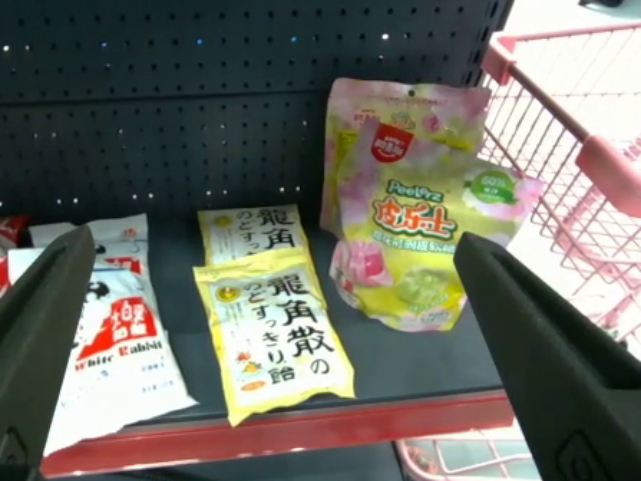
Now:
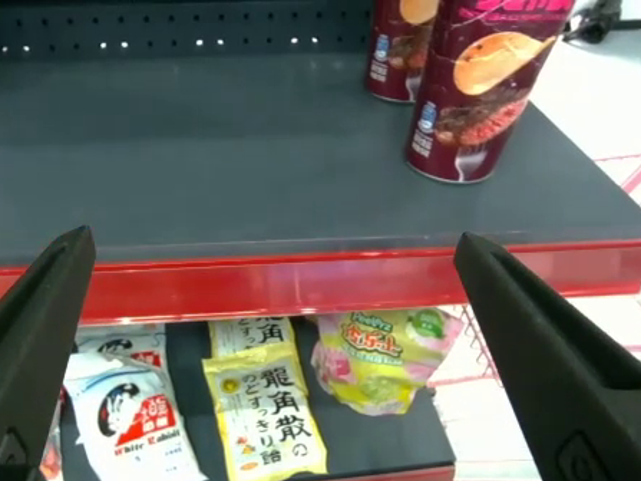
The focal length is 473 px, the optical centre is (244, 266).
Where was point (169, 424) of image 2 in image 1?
[148, 333]
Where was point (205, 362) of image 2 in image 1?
[197, 270]
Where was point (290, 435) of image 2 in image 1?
[306, 350]
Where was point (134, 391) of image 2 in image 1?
[102, 291]
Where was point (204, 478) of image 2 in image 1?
[193, 403]
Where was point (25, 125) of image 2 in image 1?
out of view
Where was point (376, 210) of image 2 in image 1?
out of view
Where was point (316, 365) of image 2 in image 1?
[336, 274]
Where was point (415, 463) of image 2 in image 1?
[465, 385]
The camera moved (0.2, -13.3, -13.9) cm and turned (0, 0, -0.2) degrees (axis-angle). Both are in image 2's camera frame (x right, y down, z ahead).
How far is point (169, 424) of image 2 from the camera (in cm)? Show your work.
In image 1: (148, 333)
Lens distortion: small
Corrected for the turn = (148, 333) rotated by (0, 0, 0.2) degrees = (148, 333)
Disparity in y = 333 - 424 = -91 px
Pixels from centre = 333 - 266 = 67 px
Depth = (focal length × move down - pixels from centre × move ahead) / disparity = (473 × (-13.3) - 67 × (-13.9)) / (-91) = (-6290.9 - (-931.3)) / (-91) = -5359.6 / (-91) = 58.9 cm
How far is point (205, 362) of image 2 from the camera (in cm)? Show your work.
In image 1: (197, 270)
Lens distortion: small
Corrected for the turn = (197, 270) rotated by (0, 0, 0.2) degrees = (197, 270)
Disparity in y = 270 - 362 = -92 px
Pixels from centre = 270 - 266 = 4 px
Depth = (focal length × move down - pixels from centre × move ahead) / disparity = (473 × (-13.3) - 4 × (-13.9)) / (-92) = (-6290.9 - (-55.6)) / (-92) = -6235.3 / (-92) = 67.8 cm
